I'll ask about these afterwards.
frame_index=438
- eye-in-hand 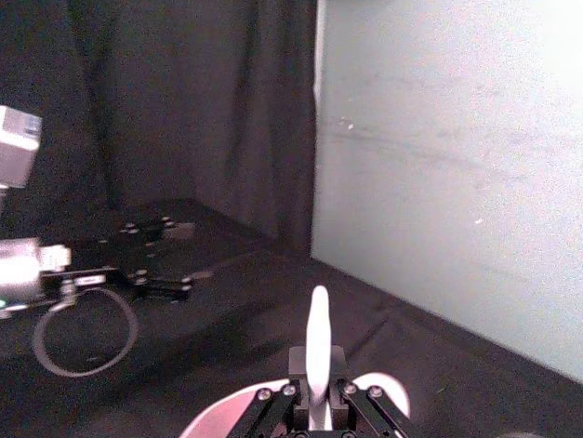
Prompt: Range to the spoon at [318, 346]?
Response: about 5.6 in

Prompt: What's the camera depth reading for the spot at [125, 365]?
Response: about 15.6 in

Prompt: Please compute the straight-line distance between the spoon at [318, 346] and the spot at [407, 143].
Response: about 28.5 in

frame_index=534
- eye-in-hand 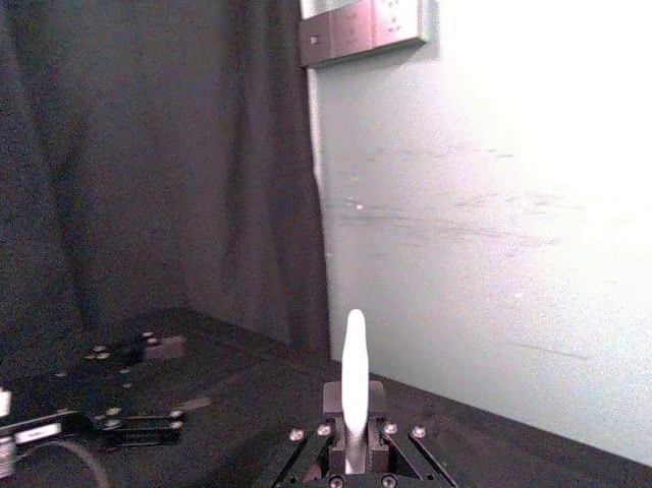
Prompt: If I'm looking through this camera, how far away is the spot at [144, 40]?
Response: about 27.8 in

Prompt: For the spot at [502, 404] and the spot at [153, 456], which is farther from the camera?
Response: the spot at [502, 404]

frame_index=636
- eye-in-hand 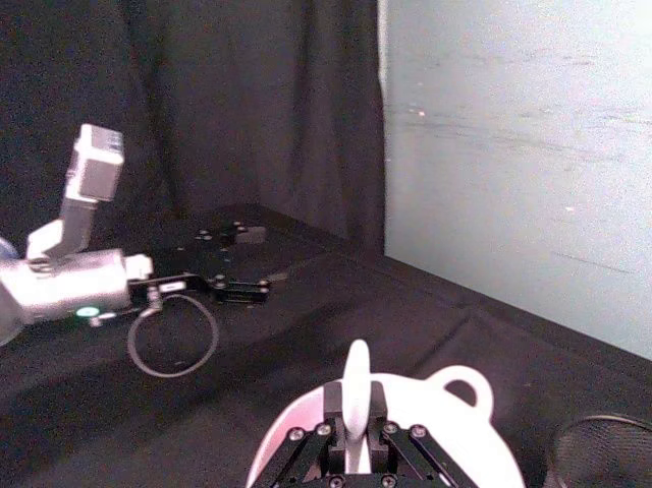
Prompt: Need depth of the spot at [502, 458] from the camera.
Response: about 10.5 in

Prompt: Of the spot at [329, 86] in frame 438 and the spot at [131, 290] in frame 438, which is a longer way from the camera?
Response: the spot at [329, 86] in frame 438

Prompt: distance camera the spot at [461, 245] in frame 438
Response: about 30.1 in

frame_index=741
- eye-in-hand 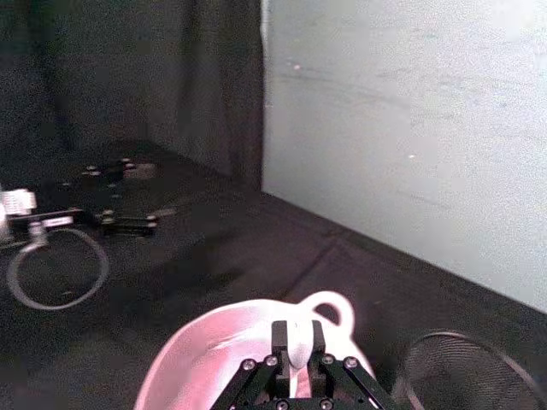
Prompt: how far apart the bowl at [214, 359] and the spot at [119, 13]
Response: about 28.8 in

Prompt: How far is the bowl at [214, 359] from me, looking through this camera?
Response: about 12.0 in

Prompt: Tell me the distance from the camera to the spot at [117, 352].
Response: about 13.4 in

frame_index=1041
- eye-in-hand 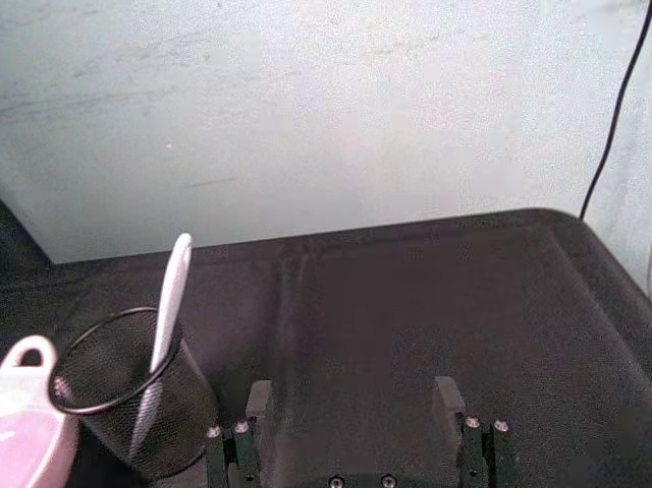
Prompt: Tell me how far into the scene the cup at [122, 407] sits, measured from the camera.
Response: about 9.6 in

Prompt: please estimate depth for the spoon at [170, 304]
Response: about 9.3 in

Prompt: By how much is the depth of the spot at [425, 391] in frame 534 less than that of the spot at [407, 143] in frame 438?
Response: 12.1 in

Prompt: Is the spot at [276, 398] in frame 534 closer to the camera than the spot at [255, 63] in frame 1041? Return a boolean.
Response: true

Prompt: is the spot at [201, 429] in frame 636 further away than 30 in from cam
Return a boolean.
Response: false

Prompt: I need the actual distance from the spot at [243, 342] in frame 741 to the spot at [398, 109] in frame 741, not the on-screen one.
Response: about 24.2 in

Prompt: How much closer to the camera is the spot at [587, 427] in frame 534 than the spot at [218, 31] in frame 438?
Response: 4.4 in

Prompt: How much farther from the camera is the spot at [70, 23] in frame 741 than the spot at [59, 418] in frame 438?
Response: 12.9 in

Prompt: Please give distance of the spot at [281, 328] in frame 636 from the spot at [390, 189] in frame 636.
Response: about 23.8 in

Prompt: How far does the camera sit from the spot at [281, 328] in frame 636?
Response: about 20.0 in

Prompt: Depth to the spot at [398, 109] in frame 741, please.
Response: about 28.8 in

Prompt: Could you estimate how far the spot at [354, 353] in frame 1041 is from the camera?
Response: about 14.2 in

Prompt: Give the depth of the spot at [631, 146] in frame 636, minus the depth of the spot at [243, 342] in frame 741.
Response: 11.9 in

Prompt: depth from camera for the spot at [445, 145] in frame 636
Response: about 33.9 in

